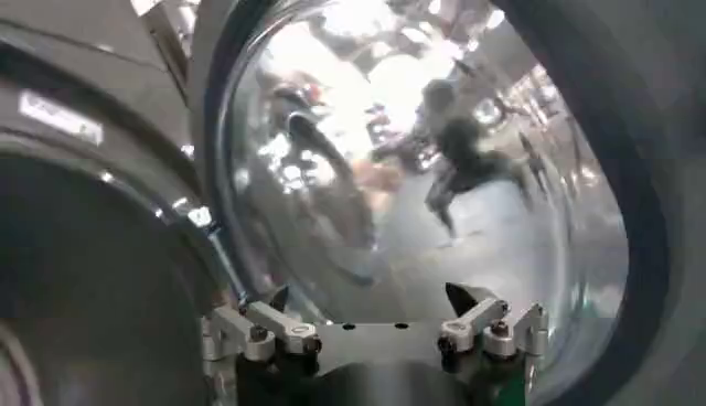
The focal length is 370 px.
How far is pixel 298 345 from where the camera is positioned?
0.448ft

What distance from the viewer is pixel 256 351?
13.7cm

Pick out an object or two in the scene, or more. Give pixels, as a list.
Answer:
- door (418, 188)

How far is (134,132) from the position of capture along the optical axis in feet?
1.34
